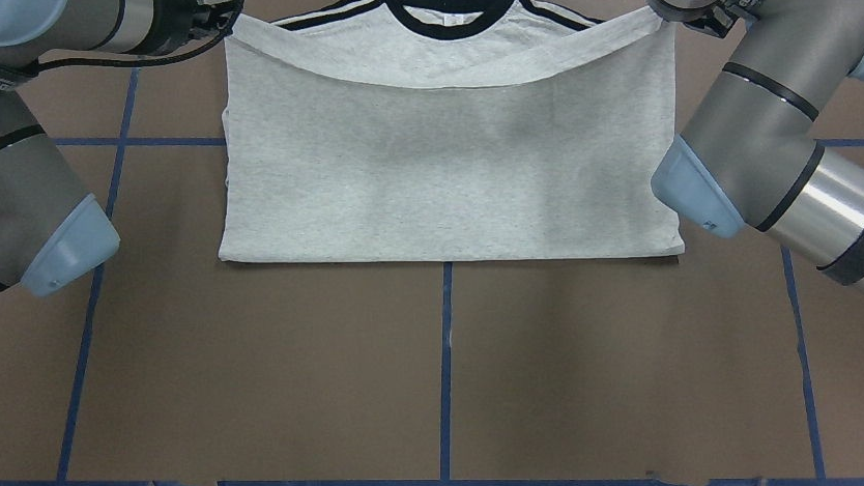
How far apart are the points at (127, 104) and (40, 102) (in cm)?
10.8
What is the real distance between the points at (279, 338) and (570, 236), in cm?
35.2
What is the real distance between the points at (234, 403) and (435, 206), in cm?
31.4
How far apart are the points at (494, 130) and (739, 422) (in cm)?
43.3
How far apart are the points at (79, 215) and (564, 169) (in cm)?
53.2
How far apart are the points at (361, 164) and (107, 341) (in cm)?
34.8
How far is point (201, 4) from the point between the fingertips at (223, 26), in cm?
11.6
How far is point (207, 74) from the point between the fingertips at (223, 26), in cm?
17.5
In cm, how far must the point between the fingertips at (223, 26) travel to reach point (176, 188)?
21.7
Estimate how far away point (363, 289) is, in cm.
83.1
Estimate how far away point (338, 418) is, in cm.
78.3
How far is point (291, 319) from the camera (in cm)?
82.1
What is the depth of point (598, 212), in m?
0.861
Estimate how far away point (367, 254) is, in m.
0.839
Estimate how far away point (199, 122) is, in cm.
90.0
